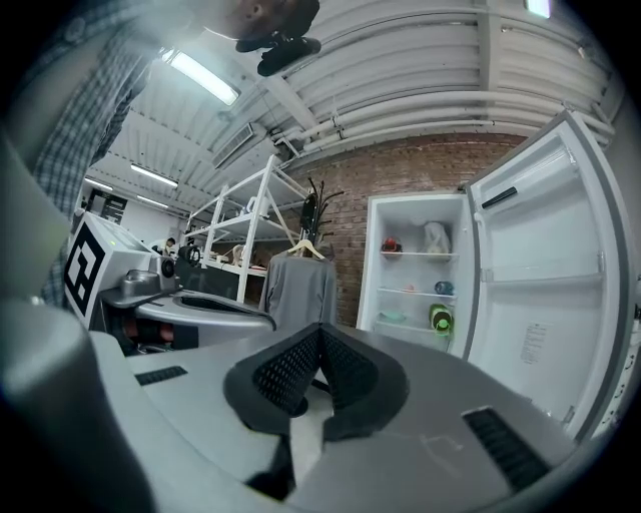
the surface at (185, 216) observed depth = 409.3 centimetres
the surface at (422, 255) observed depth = 90.4 centimetres
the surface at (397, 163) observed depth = 124.0 centimetres
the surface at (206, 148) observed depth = 198.7 centimetres
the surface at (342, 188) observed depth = 152.1 centimetres
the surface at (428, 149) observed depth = 109.0 centimetres
